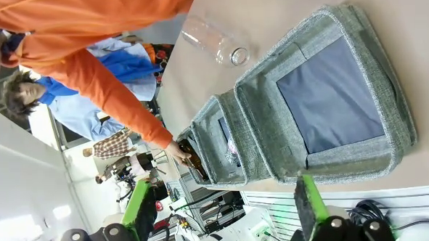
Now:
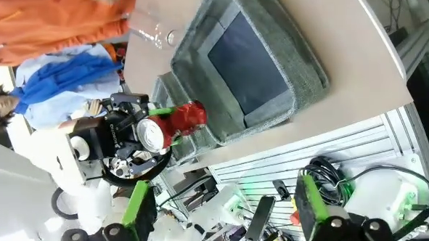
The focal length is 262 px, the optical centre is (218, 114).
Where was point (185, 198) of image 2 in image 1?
[201, 207]
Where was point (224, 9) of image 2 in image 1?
[311, 38]
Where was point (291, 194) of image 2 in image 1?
hidden
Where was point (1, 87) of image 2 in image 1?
[27, 73]
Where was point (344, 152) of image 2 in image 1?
[395, 199]
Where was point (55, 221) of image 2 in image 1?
[64, 209]
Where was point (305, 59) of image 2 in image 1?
[401, 114]
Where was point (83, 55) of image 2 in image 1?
[120, 52]
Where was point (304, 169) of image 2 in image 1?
[350, 211]
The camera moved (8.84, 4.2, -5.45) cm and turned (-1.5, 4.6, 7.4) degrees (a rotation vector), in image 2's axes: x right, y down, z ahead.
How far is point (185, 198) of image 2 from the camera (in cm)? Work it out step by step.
Match in image 1: (201, 207)
Lens distortion: too large to triangulate
Estimated depth ~ 273.6 cm
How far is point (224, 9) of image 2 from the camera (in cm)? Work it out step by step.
Match in image 1: (311, 38)
Lens distortion: too large to triangulate
Estimated depth ~ 45.1 cm
